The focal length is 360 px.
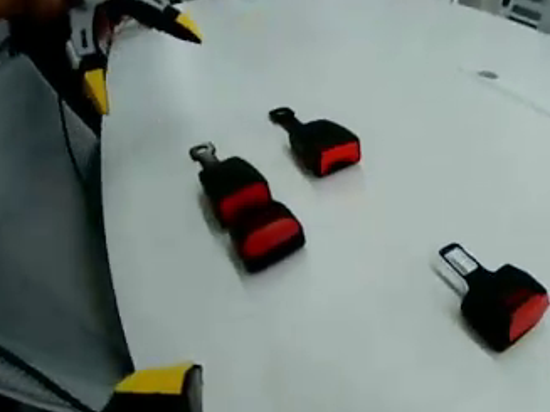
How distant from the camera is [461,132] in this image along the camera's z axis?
0.373 meters

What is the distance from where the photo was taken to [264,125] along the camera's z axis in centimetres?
43.0

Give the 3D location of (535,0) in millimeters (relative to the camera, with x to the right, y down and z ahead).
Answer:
(1830, -1649, 1843)

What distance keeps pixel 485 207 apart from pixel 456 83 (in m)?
0.302

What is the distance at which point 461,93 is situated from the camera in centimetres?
45.3

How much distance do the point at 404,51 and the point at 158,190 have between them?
52.2 cm

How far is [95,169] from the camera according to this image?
17.74 inches

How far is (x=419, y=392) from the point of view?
0.175 m

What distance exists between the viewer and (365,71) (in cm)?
53.8

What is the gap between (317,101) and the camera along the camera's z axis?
0.462 meters

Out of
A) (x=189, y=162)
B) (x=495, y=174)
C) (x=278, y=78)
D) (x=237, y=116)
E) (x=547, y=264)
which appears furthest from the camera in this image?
(x=278, y=78)

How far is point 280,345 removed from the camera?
21.7cm

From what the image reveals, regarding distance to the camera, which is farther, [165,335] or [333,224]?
[333,224]

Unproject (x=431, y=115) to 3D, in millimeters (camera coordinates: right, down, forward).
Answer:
(192, -118, 407)

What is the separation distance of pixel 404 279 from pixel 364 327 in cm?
4.9

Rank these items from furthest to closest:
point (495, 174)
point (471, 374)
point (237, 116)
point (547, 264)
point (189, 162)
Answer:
point (237, 116) > point (189, 162) > point (495, 174) > point (547, 264) > point (471, 374)

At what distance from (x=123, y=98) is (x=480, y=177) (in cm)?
59.4

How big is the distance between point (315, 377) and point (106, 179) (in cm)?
33.3

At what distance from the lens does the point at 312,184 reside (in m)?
0.333

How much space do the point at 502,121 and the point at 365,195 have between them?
24.2cm

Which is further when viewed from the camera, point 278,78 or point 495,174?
point 278,78

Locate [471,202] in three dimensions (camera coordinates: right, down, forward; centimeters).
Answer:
(17.4, -0.4, 28.2)

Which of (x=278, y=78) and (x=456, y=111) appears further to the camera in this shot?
(x=278, y=78)
